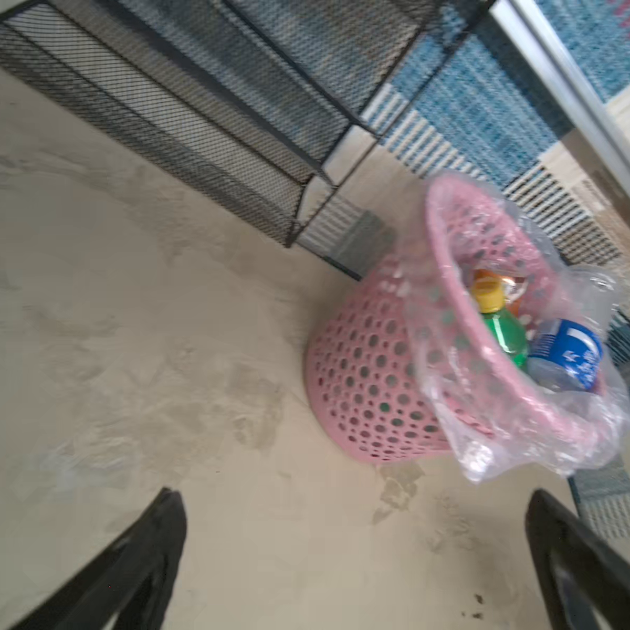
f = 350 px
> How much approach distance remains between the fingertips and the yellow cap?
22.5 cm
> How far do the fingertips need to slide left or right to match up with the yellow cap?
right by 12.3 cm
> Is the pink bin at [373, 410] left or right of the gripper, and by how much?
right by 2.0 cm
> From the wrist camera view, how far is the green bottle from the fingertips?
27.8 cm
> Forward distance along the gripper's pointing direction, fingertips to the pink bin?
21.0 cm
